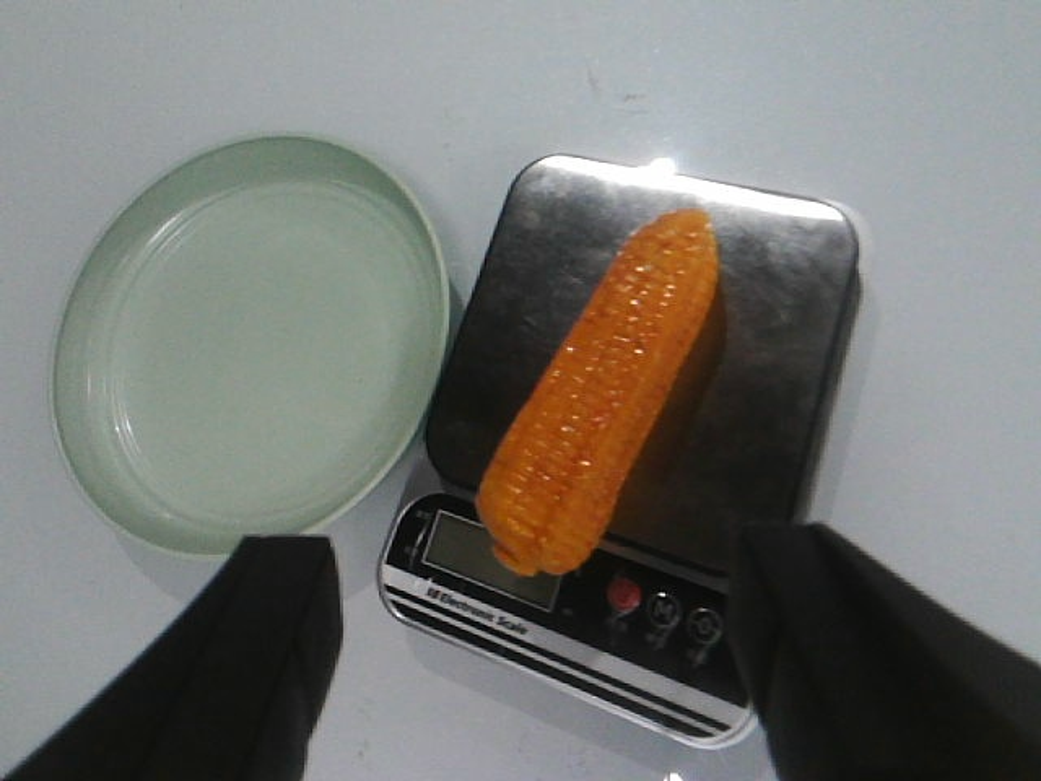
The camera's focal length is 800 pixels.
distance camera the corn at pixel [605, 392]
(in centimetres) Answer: Looks like 25.5 cm.
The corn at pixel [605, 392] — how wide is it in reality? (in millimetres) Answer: Somewhere near 41 mm.
